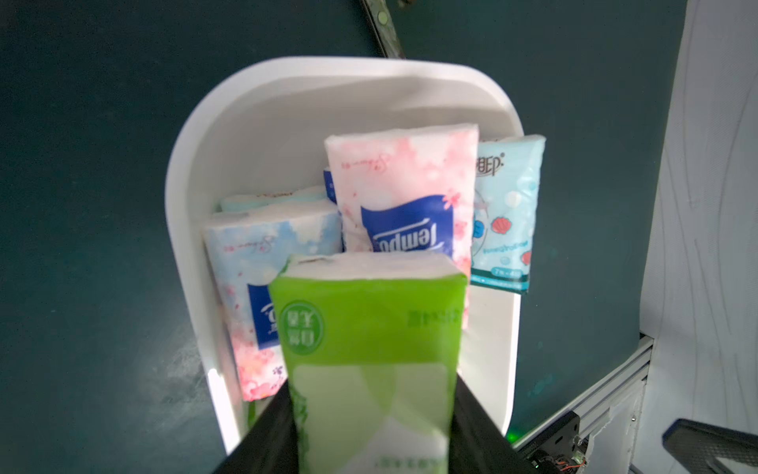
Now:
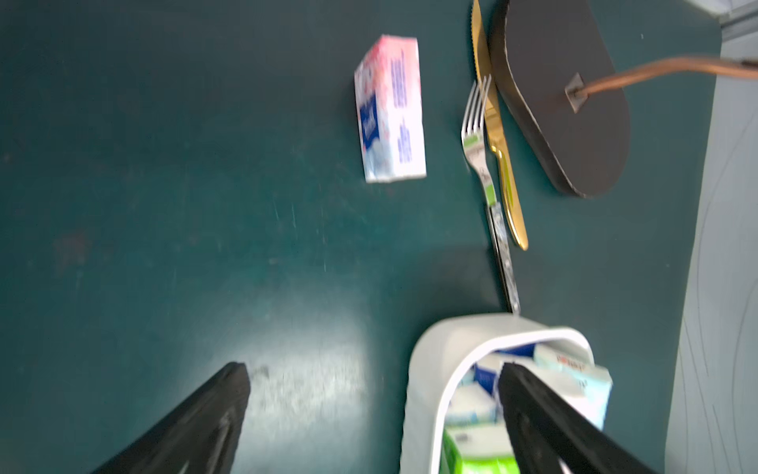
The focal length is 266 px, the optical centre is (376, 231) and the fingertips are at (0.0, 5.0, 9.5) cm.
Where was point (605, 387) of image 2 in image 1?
[535, 152]
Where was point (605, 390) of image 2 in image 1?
[533, 157]
